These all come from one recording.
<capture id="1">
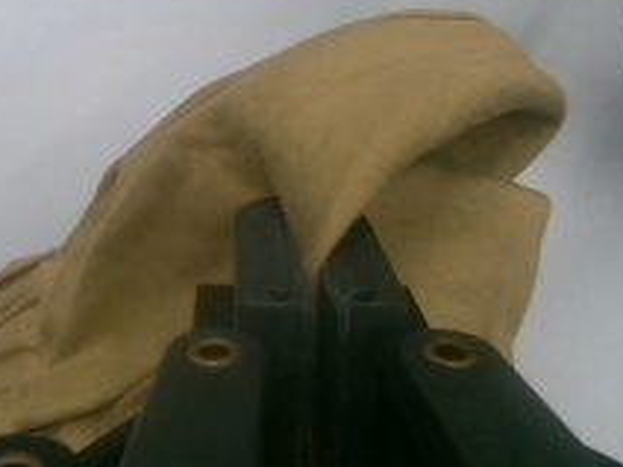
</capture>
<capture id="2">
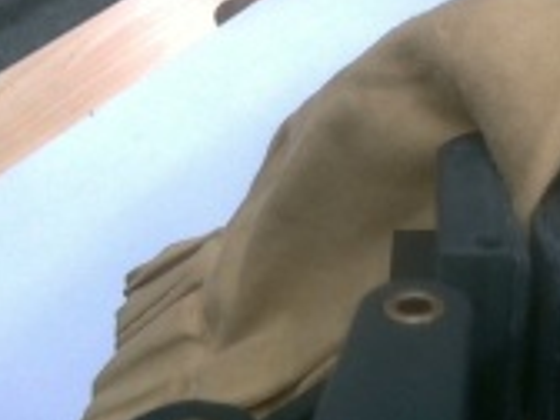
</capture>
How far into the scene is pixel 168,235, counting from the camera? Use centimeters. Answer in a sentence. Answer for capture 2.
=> It's roughly 42.3 cm from the lens.
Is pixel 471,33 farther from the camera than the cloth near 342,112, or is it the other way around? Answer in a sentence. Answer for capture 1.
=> I'd go with pixel 471,33.
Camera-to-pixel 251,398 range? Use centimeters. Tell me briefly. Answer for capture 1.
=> 6.5 cm.
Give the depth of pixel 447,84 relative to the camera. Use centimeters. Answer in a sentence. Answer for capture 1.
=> The depth is 11.5 cm.
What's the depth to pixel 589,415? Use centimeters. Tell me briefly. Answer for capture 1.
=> Approximately 30.3 cm.
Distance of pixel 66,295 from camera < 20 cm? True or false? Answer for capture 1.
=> True.
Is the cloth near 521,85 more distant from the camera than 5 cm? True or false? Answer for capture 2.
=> True.
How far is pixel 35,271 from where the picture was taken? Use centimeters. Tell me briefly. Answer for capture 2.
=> Close to 41.8 cm.
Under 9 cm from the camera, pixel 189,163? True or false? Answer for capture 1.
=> False.
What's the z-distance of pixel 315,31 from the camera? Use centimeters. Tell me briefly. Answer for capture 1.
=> Depth: 39.9 cm.
